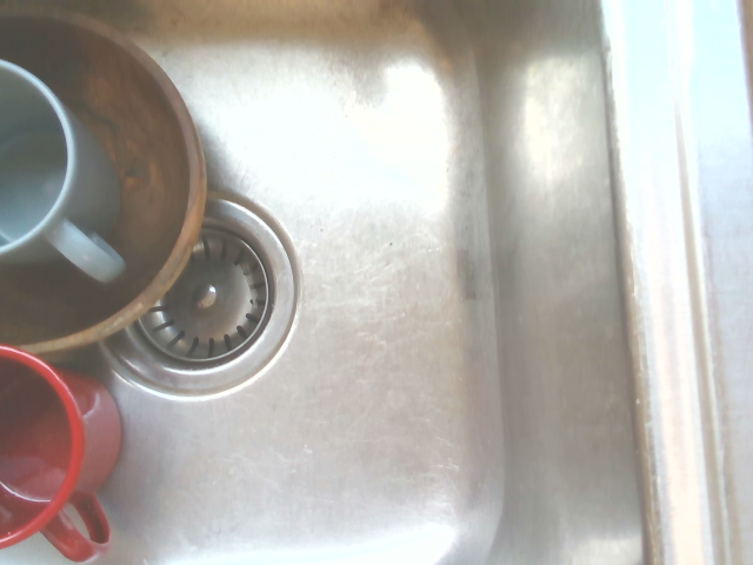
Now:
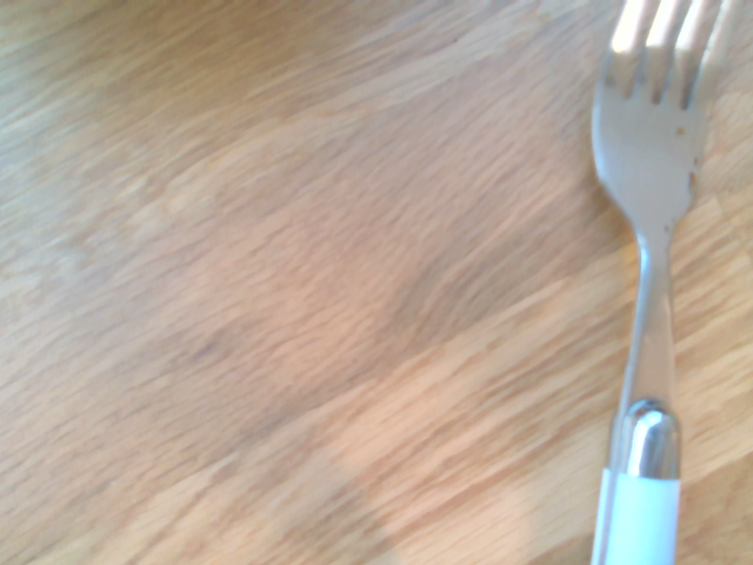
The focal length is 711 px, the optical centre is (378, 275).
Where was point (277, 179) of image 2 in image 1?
out of view
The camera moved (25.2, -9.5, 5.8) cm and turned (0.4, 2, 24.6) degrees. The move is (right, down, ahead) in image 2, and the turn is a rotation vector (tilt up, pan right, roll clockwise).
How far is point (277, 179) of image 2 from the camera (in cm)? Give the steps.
Match in image 1: out of view, so can't triangulate
Estimated depth ~ 15.0 cm
